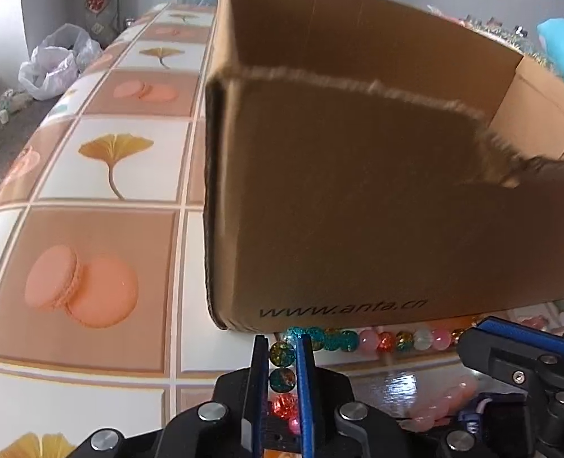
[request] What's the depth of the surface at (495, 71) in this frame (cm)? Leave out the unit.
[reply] 28.0
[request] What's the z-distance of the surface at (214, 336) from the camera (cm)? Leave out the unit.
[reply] 14.3
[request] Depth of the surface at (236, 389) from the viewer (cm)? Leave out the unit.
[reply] 8.4
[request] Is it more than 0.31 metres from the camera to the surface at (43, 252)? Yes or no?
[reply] No.
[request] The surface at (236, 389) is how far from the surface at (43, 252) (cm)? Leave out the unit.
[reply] 13.5
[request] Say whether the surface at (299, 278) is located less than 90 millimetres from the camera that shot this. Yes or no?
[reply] No.
